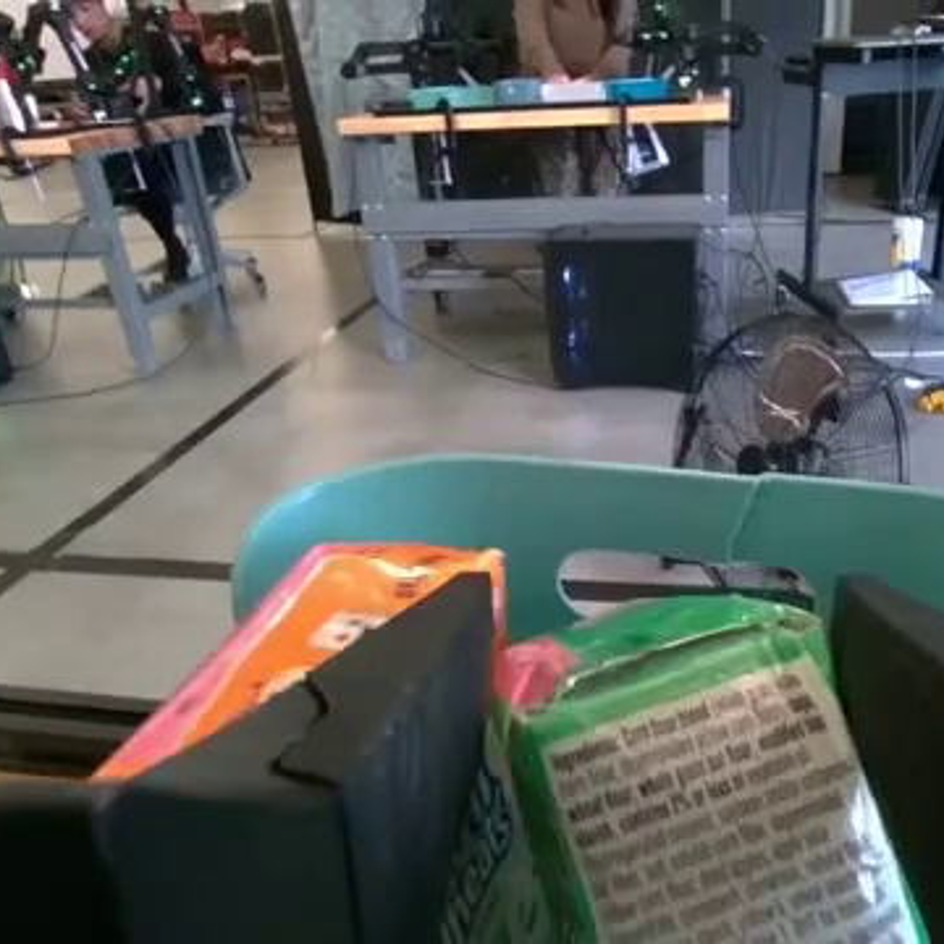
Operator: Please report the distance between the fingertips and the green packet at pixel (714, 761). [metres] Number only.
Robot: 0.020
